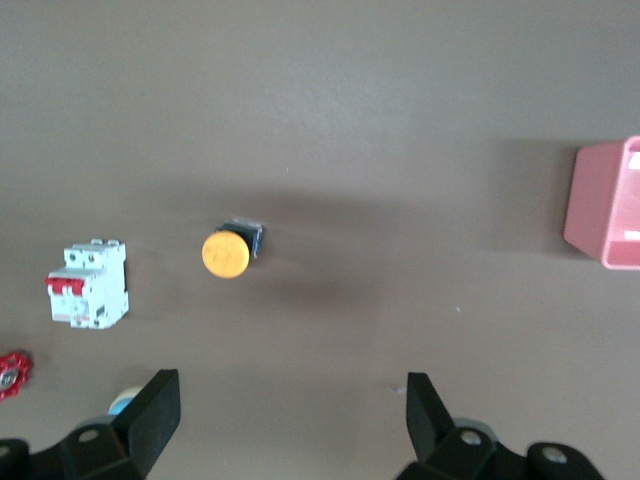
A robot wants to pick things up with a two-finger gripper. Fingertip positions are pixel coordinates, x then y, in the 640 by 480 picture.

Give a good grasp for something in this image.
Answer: [[45, 291], [129, 288]]

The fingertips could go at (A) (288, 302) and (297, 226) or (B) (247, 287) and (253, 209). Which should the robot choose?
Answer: B

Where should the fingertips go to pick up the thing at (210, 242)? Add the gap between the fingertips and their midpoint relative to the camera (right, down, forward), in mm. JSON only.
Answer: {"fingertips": [[207, 222], [258, 270]], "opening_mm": 62, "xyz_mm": [-79, 5, 346]}

